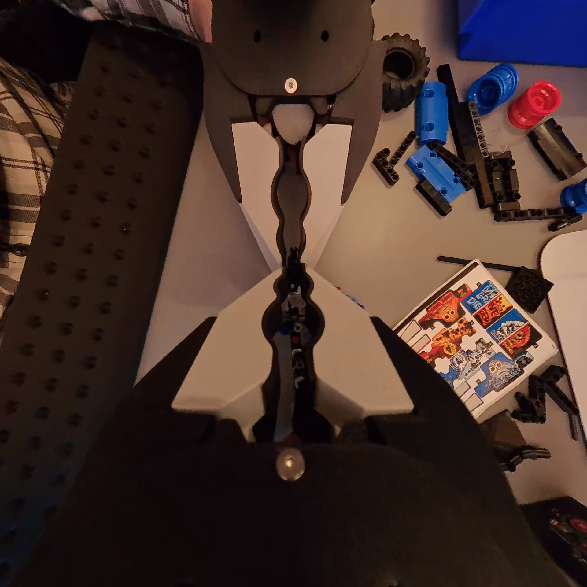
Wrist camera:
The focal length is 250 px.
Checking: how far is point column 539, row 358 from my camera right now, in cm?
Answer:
It's 21.4 centimetres away.
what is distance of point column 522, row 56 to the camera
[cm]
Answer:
I'd say 23.4 centimetres.
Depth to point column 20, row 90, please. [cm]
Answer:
Roughly 23.8 centimetres from the viewpoint.
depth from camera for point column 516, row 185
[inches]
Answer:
I'd estimate 8.9 inches.
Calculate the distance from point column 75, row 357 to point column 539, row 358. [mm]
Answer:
approx 381 millimetres
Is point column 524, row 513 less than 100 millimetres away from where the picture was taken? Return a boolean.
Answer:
false
